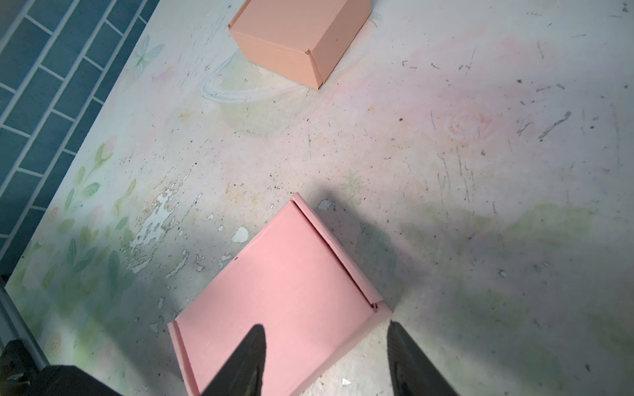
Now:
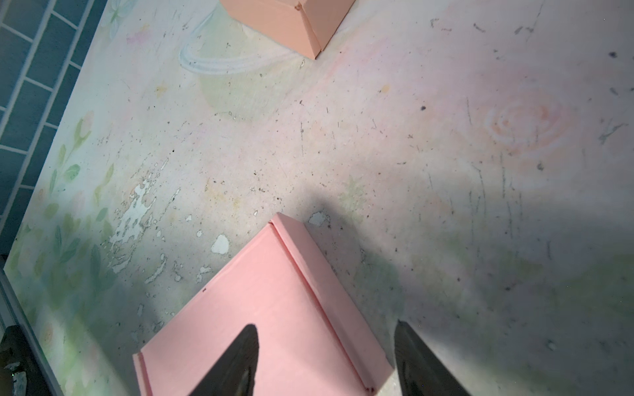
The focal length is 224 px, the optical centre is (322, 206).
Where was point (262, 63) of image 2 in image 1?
[275, 93]
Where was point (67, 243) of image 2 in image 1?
[82, 253]
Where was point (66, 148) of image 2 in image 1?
[85, 169]
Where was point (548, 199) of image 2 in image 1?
[490, 173]
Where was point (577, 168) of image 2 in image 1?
[506, 152]
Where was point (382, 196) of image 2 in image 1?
[374, 182]
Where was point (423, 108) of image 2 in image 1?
[401, 119]
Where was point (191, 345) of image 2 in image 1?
[225, 304]
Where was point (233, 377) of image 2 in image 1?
on the gripper
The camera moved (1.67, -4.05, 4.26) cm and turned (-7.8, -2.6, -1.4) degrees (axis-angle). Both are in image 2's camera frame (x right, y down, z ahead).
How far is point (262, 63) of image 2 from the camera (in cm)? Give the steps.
Match in image 1: (275, 93)
Lens distortion: small, but non-square pixels can throw off triangulation
Depth: about 22.9 cm
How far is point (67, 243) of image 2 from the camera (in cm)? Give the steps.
Match in image 1: (82, 253)
Lens distortion: small
With the camera's turn undone = (82, 253) rotated by (7.8, 2.6, 1.4) degrees = (106, 215)
Parallax in x = 106 - 67 = 39 px
Pixels from centre = 106 - 322 = -216 px
Depth = (focal length * move right - pixels from centre * move ahead) / parallax = (224 * 1.67 - (-216) * 4.26) / 39 = (374.08 - (-920.16)) / 39 = 1294.24 / 39 = 33.2 cm
